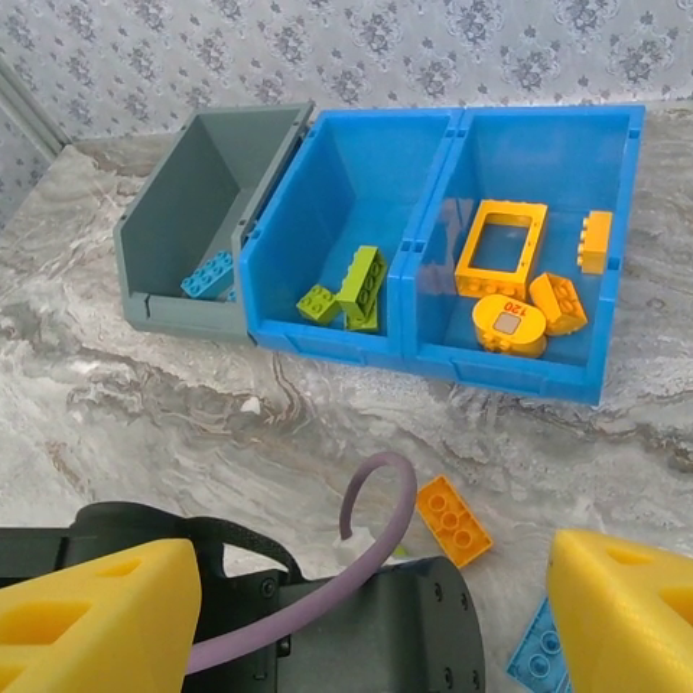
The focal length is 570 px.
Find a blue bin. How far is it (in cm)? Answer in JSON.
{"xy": [355, 188], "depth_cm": 63.2}
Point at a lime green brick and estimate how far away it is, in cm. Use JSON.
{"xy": [365, 275], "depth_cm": 52.5}
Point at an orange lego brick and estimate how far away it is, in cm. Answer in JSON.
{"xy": [445, 513], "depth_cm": 41.4}
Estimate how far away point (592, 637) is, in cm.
7.7
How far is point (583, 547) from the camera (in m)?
0.081
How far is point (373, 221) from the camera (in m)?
0.625
